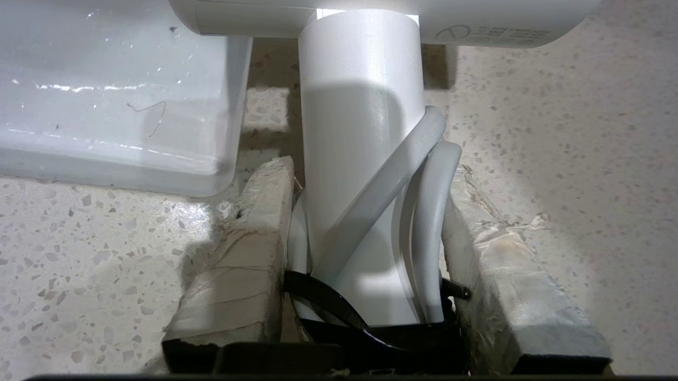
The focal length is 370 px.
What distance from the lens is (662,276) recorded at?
22.6 cm

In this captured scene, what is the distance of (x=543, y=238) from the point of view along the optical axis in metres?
0.210

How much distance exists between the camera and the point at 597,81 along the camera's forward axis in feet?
0.732

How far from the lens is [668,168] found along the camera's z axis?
0.753 feet

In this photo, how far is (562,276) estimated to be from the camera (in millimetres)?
211

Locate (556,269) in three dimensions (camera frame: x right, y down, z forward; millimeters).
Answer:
(126, 46, 210)

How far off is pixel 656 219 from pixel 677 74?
9.6 centimetres

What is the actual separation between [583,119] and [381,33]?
7.34 inches

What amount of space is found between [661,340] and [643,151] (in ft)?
0.380

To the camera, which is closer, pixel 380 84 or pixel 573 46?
pixel 380 84

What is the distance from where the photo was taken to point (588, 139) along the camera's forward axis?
22.1 cm

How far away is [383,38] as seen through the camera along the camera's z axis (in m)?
0.094

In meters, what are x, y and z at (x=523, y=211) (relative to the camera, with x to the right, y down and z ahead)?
(0.106, 0.012, 0.208)

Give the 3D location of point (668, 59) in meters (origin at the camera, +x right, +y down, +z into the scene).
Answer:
(0.213, -0.085, 0.234)

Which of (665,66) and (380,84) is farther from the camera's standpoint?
(665,66)

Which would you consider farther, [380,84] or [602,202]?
[602,202]

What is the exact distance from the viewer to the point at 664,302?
0.734ft

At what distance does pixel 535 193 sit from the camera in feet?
0.691

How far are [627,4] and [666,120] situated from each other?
78mm

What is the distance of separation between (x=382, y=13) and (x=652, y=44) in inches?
9.50

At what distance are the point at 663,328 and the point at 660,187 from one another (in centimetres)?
8.7
